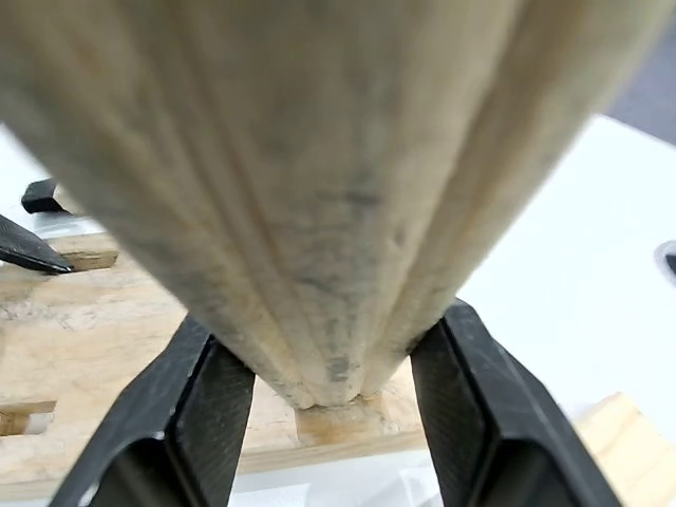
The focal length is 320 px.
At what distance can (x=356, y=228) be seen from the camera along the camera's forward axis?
2.01 inches

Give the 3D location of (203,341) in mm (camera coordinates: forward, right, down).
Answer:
(61, -25, 13)

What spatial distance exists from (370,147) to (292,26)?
0.056 feet

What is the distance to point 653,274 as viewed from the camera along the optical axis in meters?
0.174

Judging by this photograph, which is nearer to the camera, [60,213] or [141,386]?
[141,386]

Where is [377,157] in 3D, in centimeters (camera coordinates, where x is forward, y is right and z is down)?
(4.6, 0.6, -1.7)

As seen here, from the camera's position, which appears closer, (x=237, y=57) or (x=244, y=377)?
(x=237, y=57)

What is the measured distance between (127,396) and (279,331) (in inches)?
1.13

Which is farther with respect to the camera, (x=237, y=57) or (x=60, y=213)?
(x=60, y=213)

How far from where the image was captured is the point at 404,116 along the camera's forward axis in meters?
0.043

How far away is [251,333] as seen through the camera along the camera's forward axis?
60 mm

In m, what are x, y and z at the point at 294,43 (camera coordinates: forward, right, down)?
(0.039, -0.005, -0.028)

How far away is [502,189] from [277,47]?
3.8 centimetres

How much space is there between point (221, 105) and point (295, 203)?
0.053 ft

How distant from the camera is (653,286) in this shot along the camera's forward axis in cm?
16.9

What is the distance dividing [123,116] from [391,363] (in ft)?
0.231

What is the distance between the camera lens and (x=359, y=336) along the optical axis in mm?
63

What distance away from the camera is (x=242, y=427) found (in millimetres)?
73

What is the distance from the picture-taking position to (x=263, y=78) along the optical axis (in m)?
0.042

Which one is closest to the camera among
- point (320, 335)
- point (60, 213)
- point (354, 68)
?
point (354, 68)

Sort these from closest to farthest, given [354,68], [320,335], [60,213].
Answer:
[354,68] < [320,335] < [60,213]

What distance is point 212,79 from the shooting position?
4.2 centimetres
